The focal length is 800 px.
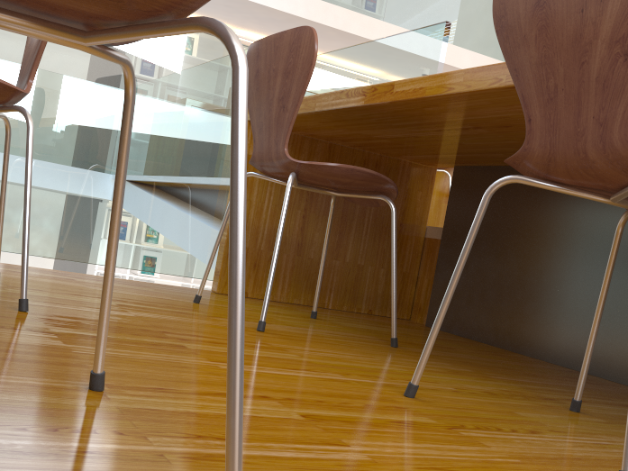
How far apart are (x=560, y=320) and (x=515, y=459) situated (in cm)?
136

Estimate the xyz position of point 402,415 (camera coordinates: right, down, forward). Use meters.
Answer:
(0.12, 0.25, 1.10)

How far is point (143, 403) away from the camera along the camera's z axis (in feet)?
2.92

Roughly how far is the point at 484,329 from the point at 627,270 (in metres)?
0.54

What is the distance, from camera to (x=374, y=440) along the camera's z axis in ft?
3.01

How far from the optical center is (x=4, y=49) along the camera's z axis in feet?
7.11

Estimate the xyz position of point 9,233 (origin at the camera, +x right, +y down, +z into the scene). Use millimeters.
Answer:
(-858, -5, 2215)

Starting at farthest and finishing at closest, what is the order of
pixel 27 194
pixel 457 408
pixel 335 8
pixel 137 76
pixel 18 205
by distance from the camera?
pixel 335 8 → pixel 137 76 → pixel 18 205 → pixel 27 194 → pixel 457 408

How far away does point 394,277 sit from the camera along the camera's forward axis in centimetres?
194

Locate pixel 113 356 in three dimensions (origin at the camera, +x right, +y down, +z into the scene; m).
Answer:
(-0.29, 0.17, 1.14)

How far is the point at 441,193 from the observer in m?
5.00

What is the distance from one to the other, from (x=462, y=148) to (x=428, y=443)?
4.88 feet

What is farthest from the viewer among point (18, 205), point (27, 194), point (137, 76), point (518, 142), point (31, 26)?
point (137, 76)

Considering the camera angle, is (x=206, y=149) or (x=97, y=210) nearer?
(x=97, y=210)

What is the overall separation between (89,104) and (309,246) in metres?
0.85

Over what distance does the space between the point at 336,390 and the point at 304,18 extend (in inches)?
274

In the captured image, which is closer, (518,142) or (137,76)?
(518,142)

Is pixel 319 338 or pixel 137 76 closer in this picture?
pixel 319 338

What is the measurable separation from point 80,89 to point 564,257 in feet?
4.78

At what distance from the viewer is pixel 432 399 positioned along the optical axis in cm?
128

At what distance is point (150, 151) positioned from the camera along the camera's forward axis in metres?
2.42

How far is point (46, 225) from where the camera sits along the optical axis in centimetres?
227

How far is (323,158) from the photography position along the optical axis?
2671 millimetres
